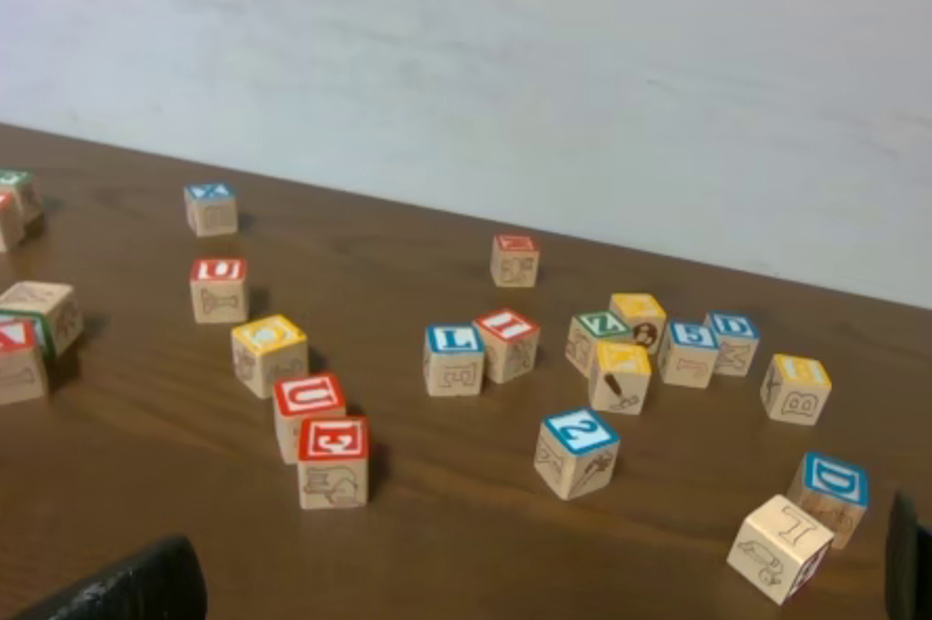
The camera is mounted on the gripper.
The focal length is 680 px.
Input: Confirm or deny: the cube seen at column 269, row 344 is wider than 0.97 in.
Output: yes
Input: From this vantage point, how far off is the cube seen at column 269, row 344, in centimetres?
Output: The camera is separated from the cube seen at column 269, row 344 by 36.0 cm.
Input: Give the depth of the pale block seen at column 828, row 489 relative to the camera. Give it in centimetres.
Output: Along the camera's viewing axis, the pale block seen at column 828, row 489 is 32.9 cm out.
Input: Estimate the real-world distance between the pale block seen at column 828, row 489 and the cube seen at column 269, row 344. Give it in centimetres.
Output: The real-world distance between the pale block seen at column 828, row 489 and the cube seen at column 269, row 344 is approximately 29.4 cm.
